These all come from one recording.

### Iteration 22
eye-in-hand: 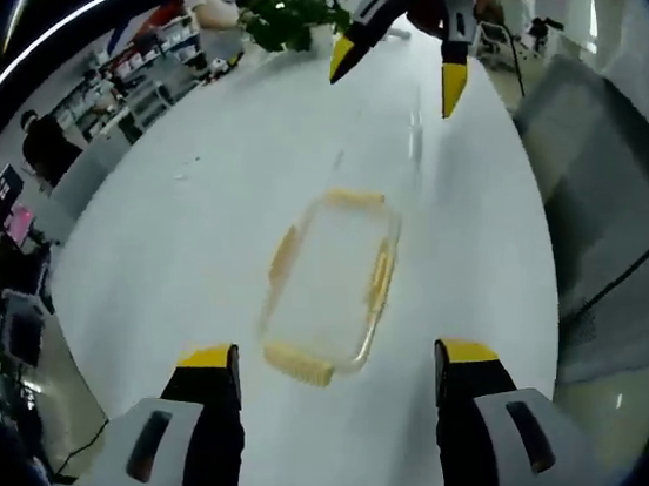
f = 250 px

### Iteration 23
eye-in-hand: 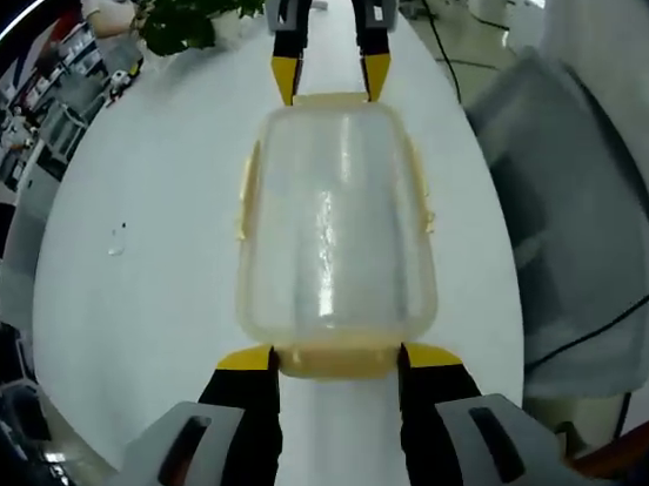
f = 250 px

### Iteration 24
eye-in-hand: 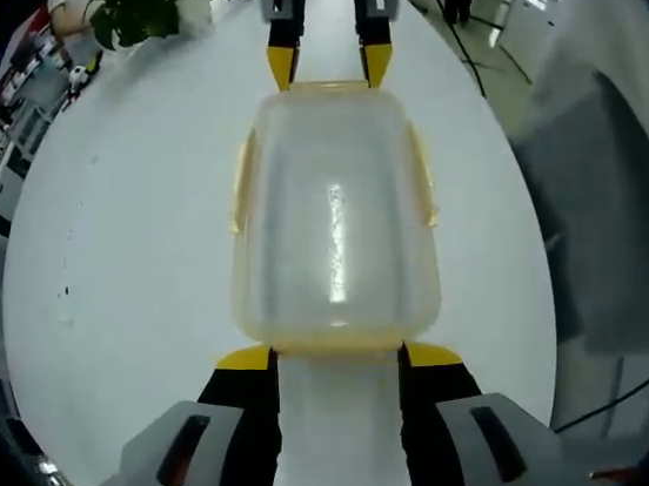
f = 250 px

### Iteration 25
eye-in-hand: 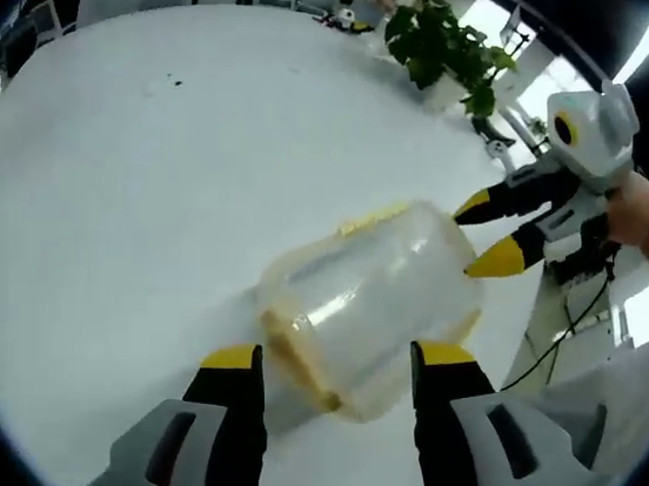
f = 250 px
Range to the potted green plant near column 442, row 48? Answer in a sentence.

Relative to the camera, the potted green plant near column 442, row 48 sits at a depth of 37.3 cm.

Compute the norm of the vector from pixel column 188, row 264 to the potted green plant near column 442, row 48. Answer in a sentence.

As the crow flies, pixel column 188, row 264 to the potted green plant near column 442, row 48 is 60.2 cm.

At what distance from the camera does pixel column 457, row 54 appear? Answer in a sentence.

The camera depth at pixel column 457, row 54 is 37.6 cm.

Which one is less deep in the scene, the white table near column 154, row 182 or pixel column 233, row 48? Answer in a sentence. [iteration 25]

Weighing the white table near column 154, row 182 against pixel column 233, row 48 for camera distance, the nearer is the white table near column 154, row 182.

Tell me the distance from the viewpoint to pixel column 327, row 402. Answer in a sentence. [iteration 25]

The distance between the lens and pixel column 327, row 402 is 10.8 cm.

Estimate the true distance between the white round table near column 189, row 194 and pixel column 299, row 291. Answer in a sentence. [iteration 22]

The segment joining the white round table near column 189, row 194 and pixel column 299, row 291 has a length of 28.7 cm.

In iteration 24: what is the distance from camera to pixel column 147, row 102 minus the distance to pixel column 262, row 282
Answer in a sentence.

The difference in camera distance, pixel column 147, row 102 minus pixel column 262, row 282, is 10.3 cm.

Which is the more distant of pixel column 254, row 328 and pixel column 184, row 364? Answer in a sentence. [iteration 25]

Of the two, pixel column 254, row 328 and pixel column 184, row 364, the farther is pixel column 254, row 328.

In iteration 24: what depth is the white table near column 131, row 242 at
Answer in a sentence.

The distance between the lens and the white table near column 131, row 242 is 21.2 cm.

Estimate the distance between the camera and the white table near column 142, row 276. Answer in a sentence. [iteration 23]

The camera's distance to the white table near column 142, row 276 comes out to 29.9 cm.

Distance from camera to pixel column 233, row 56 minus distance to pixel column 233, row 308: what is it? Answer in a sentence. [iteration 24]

The depth offset of pixel column 233, row 56 relative to pixel column 233, row 308 is 10.9 cm.

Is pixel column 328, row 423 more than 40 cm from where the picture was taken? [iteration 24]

No.

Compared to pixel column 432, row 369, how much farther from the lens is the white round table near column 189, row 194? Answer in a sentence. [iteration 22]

The white round table near column 189, row 194 is farther from the camera than pixel column 432, row 369 by 21.0 cm.

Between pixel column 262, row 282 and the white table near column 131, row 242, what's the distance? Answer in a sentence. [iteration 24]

A straight line from pixel column 262, row 282 to the white table near column 131, row 242 would be 17.1 cm long.

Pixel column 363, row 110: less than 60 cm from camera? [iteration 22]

Yes.

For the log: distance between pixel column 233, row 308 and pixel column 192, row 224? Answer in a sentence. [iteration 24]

The direct distance between pixel column 233, row 308 and pixel column 192, row 224 works out to 9.0 cm.

